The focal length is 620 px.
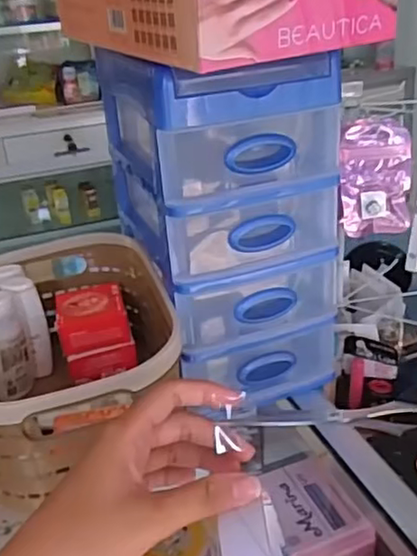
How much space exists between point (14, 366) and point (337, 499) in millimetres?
275

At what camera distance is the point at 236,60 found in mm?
324

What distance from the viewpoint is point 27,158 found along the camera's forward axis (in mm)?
1646

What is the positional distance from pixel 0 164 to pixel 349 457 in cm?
140.4

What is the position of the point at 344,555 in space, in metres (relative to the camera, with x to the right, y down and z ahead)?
(0.101, 0.206, 0.462)

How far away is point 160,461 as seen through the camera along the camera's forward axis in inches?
14.15

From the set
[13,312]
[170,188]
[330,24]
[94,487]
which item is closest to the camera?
[94,487]

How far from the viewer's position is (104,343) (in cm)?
51.8

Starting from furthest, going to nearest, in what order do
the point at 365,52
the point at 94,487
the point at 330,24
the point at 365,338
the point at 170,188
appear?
the point at 365,52 → the point at 365,338 → the point at 170,188 → the point at 330,24 → the point at 94,487

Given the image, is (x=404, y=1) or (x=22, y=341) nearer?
(x=22, y=341)

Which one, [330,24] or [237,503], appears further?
[330,24]

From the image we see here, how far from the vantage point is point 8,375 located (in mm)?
504

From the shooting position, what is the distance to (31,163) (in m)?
1.653

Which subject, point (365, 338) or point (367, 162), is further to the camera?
point (365, 338)

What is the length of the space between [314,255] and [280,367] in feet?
0.309

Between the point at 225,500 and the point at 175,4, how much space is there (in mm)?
249

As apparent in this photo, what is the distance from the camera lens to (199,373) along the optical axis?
18.24 inches

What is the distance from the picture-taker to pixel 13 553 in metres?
0.277

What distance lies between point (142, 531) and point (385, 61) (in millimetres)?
1910

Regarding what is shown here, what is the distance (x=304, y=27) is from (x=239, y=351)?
23.8 centimetres

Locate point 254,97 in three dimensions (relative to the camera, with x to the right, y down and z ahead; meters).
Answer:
(0.029, -0.114, 0.389)

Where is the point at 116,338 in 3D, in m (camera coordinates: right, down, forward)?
(-0.076, 0.050, 0.519)

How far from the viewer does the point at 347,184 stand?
537 millimetres
